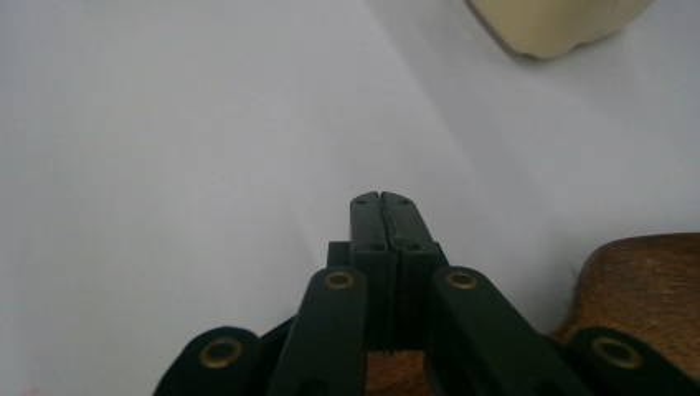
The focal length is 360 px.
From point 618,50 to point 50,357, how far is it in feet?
1.001

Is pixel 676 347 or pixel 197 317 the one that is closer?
pixel 676 347

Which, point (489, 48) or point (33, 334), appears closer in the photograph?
point (33, 334)

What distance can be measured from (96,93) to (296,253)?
13.1 centimetres

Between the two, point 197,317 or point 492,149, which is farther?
point 492,149

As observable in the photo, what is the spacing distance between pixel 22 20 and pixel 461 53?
9.31 inches

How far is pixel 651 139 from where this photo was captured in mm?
177

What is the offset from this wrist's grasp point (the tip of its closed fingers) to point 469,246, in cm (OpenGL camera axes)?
(4.4, -1.5, -4.5)

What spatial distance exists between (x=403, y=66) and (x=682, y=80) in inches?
5.84

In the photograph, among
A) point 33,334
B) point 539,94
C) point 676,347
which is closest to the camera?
point 676,347

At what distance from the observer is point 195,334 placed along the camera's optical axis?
0.143 metres

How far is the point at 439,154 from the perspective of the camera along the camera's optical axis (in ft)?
0.563

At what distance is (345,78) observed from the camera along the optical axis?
0.185 metres

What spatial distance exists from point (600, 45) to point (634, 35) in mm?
23

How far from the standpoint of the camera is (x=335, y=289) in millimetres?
68

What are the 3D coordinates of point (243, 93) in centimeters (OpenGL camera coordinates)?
(-5.3, 5.3, -18.1)

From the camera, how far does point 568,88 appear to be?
0.609 ft

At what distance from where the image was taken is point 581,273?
0.411 feet

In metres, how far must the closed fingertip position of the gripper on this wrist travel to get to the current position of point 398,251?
0.035

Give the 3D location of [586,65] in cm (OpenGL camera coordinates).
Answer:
(12.7, 7.1, -19.1)

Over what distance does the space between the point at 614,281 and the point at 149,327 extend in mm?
172

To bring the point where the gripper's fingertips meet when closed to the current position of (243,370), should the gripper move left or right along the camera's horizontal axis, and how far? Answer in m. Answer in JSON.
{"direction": "left", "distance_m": 0.024}

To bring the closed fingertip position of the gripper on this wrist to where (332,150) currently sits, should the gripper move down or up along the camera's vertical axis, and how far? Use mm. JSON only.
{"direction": "up", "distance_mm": 29}

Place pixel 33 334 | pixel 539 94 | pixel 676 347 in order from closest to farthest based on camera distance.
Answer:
pixel 676 347
pixel 33 334
pixel 539 94

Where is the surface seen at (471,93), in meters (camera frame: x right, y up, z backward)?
(0.063, 0.054, -0.183)

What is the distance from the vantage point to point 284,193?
0.164 m

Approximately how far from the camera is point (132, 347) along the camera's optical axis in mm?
141
